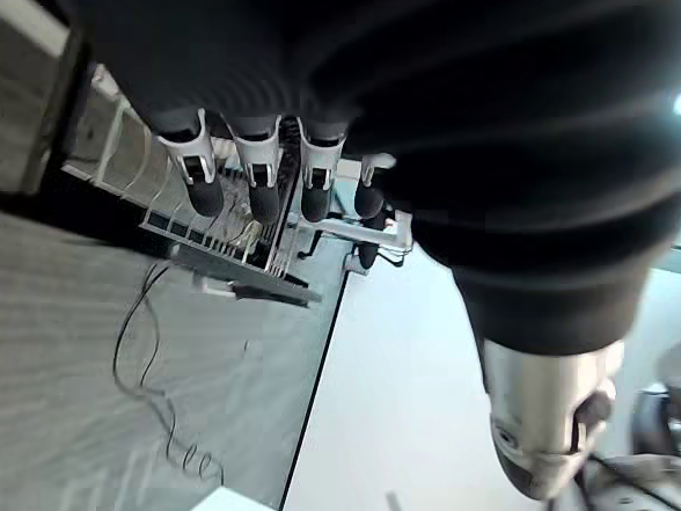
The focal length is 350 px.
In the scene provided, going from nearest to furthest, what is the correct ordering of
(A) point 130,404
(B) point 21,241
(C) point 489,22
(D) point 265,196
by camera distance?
(C) point 489,22
(D) point 265,196
(B) point 21,241
(A) point 130,404

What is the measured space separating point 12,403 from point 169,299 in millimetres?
447

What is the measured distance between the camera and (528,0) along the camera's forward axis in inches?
2.31

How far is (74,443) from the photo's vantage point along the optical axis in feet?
2.95

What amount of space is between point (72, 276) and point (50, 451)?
418 mm

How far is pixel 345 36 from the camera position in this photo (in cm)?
7.2

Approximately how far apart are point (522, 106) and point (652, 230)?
0.177ft

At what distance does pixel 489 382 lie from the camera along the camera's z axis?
18.8cm

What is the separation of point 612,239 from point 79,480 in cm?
127.3

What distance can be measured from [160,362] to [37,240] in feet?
1.75

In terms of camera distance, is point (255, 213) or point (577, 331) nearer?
point (577, 331)

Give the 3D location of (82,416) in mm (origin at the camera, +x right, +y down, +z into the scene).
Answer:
(-660, 413, 913)

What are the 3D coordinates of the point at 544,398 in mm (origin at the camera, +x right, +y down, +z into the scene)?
(100, 69, 169)

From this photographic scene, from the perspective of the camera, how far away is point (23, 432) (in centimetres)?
77.9

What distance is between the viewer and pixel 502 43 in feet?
0.22

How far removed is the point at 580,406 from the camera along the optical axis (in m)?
0.17

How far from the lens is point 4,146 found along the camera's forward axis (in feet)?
2.24

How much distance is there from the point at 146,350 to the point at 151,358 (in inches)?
1.48

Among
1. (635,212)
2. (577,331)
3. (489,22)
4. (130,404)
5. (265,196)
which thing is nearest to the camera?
(489,22)

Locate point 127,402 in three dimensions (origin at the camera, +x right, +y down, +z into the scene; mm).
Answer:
(-624, 433, 1048)

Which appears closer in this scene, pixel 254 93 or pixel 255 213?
pixel 254 93

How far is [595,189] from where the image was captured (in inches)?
3.13

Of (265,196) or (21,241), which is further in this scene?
(21,241)
